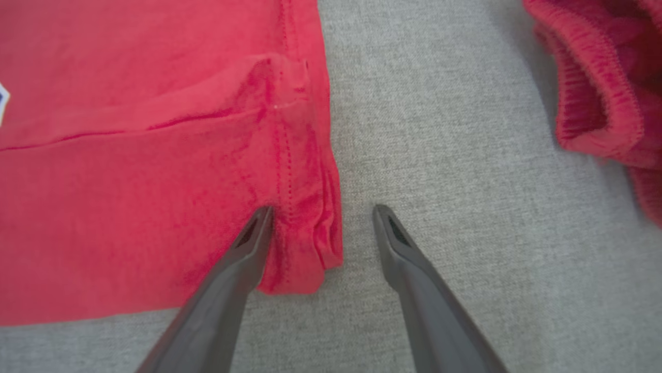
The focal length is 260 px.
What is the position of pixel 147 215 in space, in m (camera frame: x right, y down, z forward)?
(-0.077, 0.004, 0.105)

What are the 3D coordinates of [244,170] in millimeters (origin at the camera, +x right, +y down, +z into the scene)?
(-37, -15, 108)

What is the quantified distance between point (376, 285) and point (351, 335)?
2.1 cm

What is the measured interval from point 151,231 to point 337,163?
8.2cm

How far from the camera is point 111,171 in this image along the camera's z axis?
10.6 cm

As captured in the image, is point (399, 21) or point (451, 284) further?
point (399, 21)

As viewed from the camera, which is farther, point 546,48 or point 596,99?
point 546,48

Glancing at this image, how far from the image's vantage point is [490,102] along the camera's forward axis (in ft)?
0.37

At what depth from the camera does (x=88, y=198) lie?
0.343 ft

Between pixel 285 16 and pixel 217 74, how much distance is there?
41 mm

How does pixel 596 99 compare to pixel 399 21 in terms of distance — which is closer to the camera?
pixel 596 99

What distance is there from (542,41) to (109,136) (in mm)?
204

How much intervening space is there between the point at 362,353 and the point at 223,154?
98 mm

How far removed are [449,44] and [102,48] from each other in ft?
0.54

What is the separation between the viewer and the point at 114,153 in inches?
4.18

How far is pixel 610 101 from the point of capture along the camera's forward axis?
86 mm

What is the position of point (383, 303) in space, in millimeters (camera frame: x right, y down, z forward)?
(20, 38, 98)

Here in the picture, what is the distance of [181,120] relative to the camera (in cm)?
10.7

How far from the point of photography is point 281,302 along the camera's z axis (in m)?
0.10

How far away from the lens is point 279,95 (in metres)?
0.11

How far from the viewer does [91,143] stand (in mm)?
106
